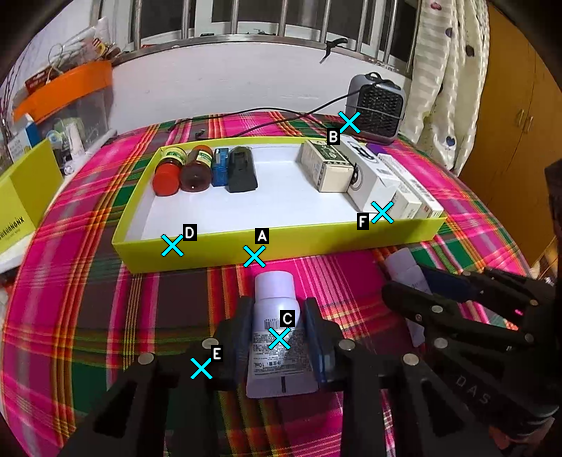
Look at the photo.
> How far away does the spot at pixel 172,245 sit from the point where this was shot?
0.120 m
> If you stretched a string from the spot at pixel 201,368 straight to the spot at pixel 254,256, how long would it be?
0.089 m
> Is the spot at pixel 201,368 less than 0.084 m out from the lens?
yep
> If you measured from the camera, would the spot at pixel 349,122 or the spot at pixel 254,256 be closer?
the spot at pixel 254,256
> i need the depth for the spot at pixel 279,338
0.102 m
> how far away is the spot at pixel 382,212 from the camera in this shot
0.195 m
